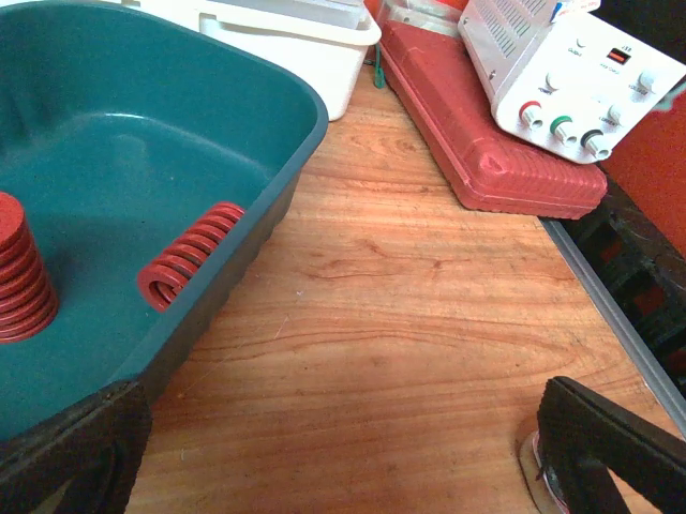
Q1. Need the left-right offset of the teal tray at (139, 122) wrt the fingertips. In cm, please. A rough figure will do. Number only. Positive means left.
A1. 13

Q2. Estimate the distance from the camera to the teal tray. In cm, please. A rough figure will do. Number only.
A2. 26

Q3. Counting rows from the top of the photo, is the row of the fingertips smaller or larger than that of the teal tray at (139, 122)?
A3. larger

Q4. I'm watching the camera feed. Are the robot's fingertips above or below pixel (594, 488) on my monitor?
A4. above

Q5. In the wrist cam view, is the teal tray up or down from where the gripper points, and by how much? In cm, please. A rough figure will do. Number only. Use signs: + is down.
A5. -3

